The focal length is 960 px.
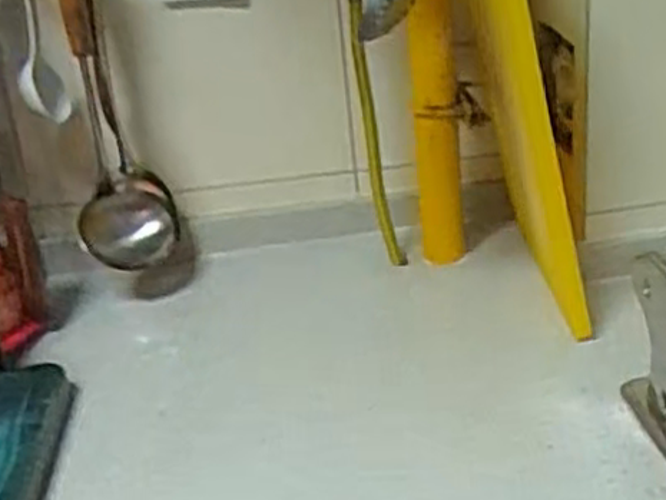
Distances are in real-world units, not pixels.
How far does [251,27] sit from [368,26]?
0.384m

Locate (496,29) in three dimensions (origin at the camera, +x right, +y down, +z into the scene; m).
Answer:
(0.188, -0.254, 1.086)

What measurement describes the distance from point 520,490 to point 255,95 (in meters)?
0.717

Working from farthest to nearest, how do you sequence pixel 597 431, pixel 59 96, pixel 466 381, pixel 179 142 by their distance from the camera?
pixel 179 142 > pixel 59 96 > pixel 466 381 > pixel 597 431

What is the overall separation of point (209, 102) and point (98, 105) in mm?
201

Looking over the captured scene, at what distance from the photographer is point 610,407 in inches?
32.62

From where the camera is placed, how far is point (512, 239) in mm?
1105

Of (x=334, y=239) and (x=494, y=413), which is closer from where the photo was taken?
(x=494, y=413)

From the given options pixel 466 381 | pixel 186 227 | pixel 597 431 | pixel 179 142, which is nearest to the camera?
pixel 597 431

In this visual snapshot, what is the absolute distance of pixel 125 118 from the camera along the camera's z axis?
137.7 centimetres

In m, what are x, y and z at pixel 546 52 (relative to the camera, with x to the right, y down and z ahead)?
(0.271, -0.253, 1.193)

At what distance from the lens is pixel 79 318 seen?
117.1 cm

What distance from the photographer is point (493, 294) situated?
1.022 meters

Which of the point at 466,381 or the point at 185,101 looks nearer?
the point at 466,381

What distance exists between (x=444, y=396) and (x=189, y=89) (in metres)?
0.618

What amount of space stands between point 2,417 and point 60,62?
0.453 meters

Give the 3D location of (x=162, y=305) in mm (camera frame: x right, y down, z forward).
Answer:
(-192, 65, 1173)

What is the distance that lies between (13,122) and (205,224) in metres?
0.246

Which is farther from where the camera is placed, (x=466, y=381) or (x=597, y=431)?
(x=466, y=381)

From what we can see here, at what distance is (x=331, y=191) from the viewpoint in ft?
4.061

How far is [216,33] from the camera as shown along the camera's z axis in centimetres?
122.2

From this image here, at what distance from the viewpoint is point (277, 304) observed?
46.40 inches

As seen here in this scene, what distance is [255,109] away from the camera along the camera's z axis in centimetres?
132.0
